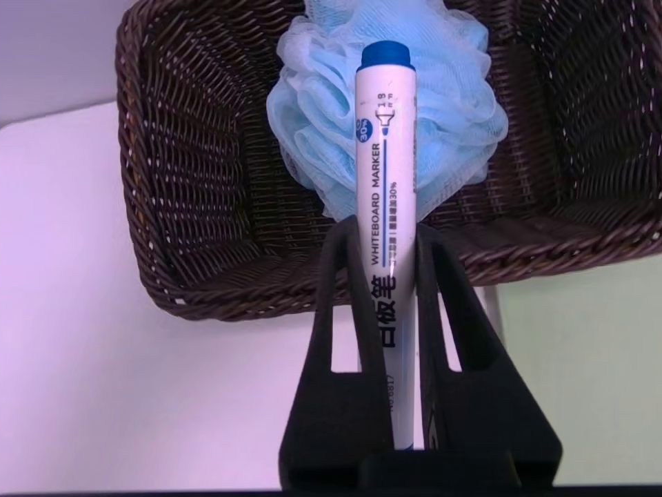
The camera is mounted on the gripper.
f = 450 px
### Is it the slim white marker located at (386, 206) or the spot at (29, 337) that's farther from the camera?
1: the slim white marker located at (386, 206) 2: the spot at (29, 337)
2

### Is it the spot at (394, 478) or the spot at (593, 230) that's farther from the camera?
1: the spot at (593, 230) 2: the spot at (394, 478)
1

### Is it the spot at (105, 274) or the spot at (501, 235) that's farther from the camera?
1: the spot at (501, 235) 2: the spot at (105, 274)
2

